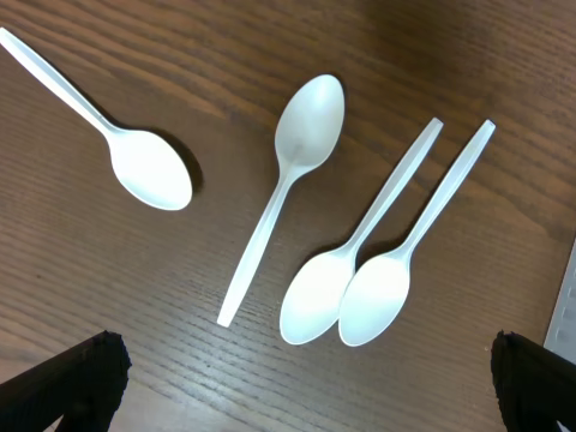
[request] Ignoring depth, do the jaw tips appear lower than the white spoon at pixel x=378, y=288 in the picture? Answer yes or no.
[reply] Yes.
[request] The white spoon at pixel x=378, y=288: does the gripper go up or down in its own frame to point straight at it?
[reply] Down.
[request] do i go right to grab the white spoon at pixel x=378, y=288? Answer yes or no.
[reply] Yes.
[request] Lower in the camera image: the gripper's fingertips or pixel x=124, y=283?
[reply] The gripper's fingertips.
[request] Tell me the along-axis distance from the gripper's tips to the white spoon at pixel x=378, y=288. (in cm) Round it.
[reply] 12 cm.
